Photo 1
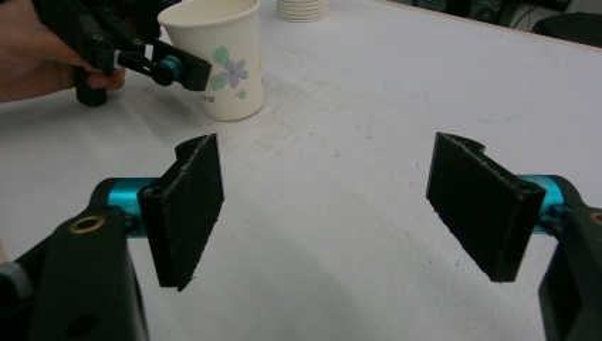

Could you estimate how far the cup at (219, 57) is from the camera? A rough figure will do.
0.22 meters.
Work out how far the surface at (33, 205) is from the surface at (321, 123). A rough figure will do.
0.21 meters.
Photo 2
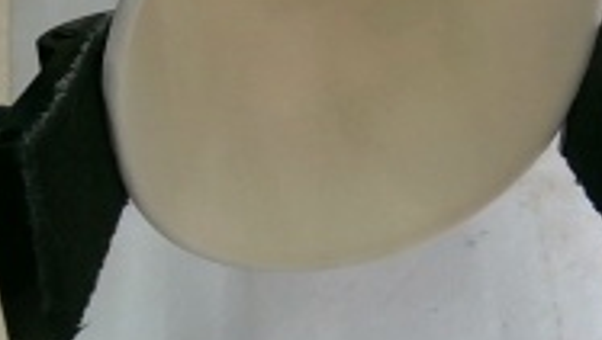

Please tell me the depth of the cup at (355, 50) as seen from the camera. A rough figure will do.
0.12 meters.
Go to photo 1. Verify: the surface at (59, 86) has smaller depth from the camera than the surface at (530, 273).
No.
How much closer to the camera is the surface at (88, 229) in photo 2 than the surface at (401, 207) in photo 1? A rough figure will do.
0.10 meters.
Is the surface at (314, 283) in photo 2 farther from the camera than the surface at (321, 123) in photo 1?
No.
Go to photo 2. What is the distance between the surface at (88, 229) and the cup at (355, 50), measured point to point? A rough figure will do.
0.06 meters.
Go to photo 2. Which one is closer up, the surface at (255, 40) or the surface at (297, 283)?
The surface at (255, 40).
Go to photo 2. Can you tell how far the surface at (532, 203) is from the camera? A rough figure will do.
0.20 meters.
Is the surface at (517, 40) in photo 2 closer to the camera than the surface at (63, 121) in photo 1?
Yes.
